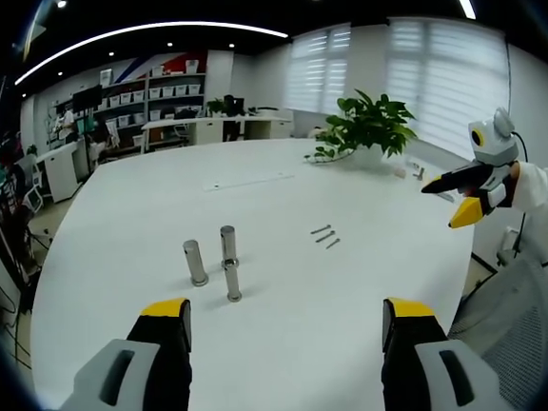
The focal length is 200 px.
point (215, 343) observed depth	174 mm
point (399, 116) camera distance	694 mm
distance from camera to point (323, 96)	3031 mm
point (448, 168) → point (231, 127) length	3559 mm
depth to point (231, 127)	3588 mm
